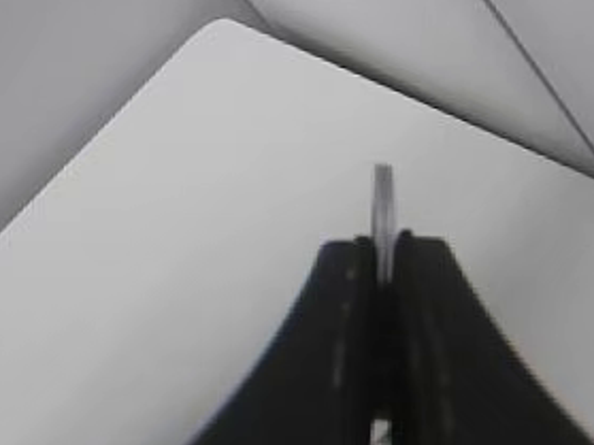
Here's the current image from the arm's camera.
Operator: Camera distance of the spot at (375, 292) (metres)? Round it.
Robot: I'd say 0.10 meters.
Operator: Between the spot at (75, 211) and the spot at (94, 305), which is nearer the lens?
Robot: That's the spot at (94, 305).
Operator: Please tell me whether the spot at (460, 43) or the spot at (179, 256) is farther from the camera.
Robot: The spot at (179, 256) is the farther one.
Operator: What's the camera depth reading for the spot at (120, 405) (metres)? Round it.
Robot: It's 0.52 meters away.
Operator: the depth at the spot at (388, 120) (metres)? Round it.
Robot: Looks like 0.52 meters.
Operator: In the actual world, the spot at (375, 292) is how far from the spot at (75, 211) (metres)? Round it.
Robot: Best guess: 0.61 meters.
